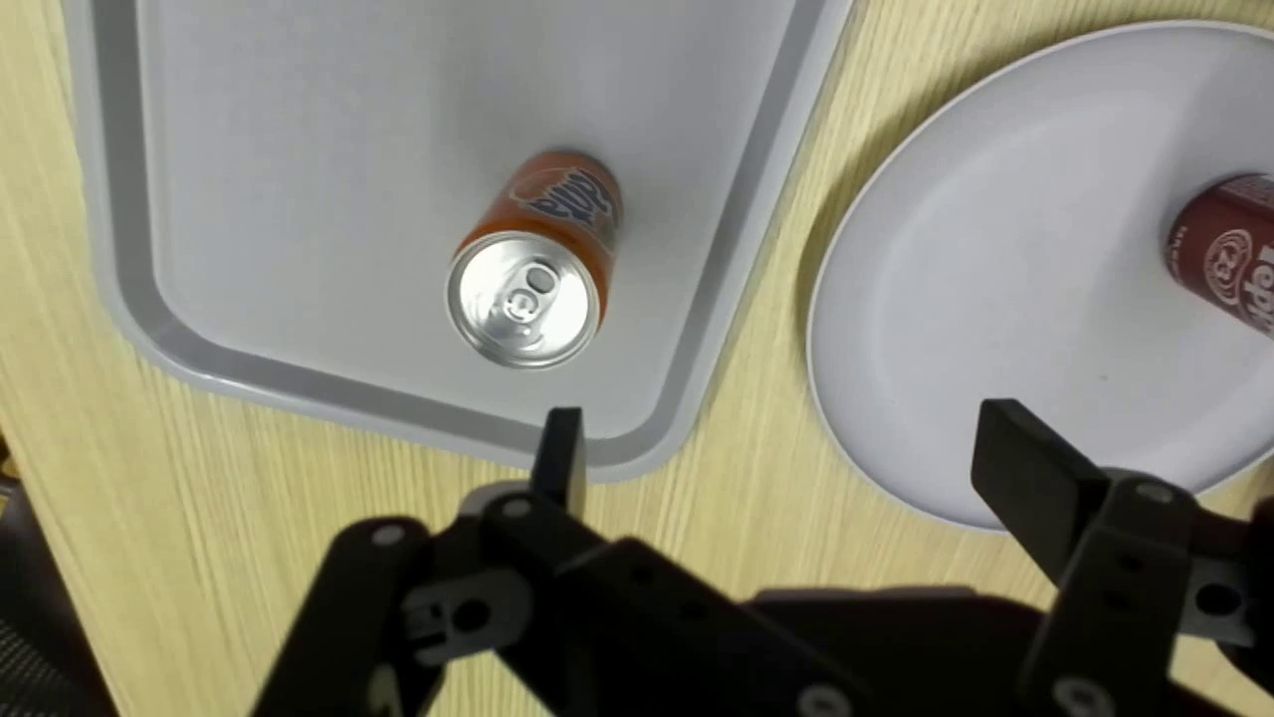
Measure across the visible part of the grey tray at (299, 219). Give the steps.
Physical span ≈ 31.8 cm
Edges: (92, 241), (760, 241)
Span in the image = 760 - 92 = 668 px
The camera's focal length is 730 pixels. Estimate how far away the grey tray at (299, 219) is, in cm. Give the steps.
Depth = focal length · physical span / span in the image = 730 · 31.8 / 668 = 34.8 cm
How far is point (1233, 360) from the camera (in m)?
0.364
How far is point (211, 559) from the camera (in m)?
0.473
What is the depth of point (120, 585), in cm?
49.0
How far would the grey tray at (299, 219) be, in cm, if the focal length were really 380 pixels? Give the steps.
Depth = focal length · physical span / span in the image = 380 · 31.8 / 668 = 18.1 cm
